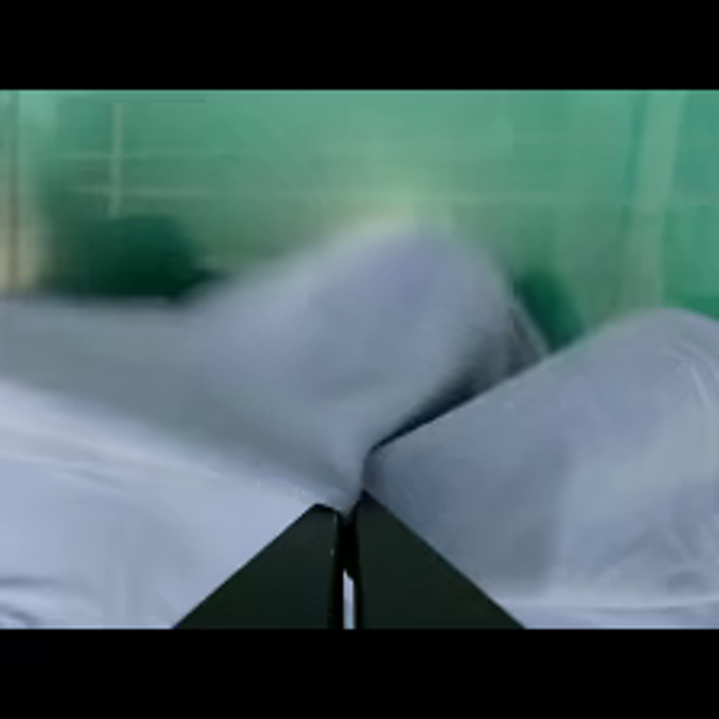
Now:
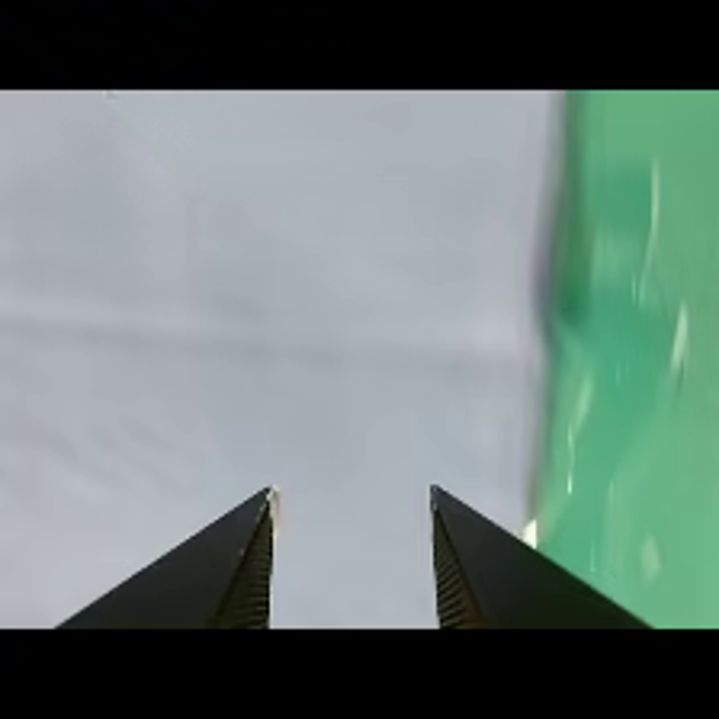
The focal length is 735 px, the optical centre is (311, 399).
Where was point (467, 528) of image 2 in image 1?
on the gripper
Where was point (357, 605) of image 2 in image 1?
out of view
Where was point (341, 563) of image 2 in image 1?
out of view
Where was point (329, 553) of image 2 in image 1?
out of view
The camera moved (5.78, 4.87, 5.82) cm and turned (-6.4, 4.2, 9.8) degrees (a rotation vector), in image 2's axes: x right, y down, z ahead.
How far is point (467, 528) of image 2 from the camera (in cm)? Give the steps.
In image 1: it moves with the camera, so can't triangulate
Depth: about 14.0 cm
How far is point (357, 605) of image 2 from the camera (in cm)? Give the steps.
In image 1: out of view, so can't triangulate
Depth: about 34.2 cm
